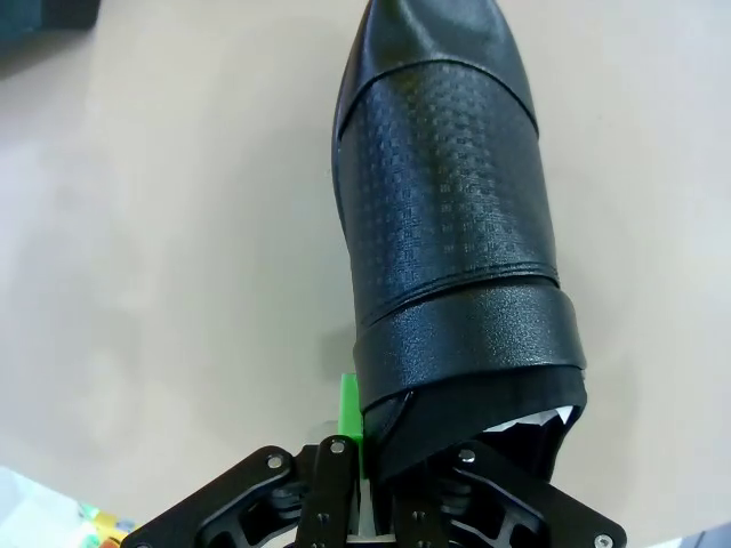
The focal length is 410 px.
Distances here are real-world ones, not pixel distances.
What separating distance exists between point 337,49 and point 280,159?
7.4cm

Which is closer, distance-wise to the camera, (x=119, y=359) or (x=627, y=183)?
(x=627, y=183)

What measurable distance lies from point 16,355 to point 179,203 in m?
0.233

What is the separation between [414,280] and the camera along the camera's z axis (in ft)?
0.341

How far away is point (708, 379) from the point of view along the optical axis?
22.3 centimetres

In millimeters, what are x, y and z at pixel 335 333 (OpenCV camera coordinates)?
(-18, 30, 242)

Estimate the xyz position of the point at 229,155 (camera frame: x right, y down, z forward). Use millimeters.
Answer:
(-81, -76, 230)

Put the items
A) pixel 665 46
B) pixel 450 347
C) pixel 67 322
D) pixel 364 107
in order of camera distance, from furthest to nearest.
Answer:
pixel 67 322 > pixel 665 46 > pixel 364 107 > pixel 450 347

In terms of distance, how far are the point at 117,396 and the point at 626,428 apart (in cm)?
37.0

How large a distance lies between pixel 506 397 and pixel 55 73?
0.366 metres

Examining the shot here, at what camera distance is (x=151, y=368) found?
0.258 m

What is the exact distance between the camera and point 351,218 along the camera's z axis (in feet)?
0.405

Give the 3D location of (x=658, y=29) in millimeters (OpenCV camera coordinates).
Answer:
(198, -172, 190)

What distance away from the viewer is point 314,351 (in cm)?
24.4

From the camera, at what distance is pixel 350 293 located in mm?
237

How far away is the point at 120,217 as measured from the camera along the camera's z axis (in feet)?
0.796

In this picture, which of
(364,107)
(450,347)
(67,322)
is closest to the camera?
(450,347)

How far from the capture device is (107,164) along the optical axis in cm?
23.8

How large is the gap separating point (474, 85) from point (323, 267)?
0.146 meters

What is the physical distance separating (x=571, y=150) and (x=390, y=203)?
0.162m

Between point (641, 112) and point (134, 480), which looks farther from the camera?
point (134, 480)

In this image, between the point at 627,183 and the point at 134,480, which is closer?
the point at 627,183

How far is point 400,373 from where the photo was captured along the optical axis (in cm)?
10.0
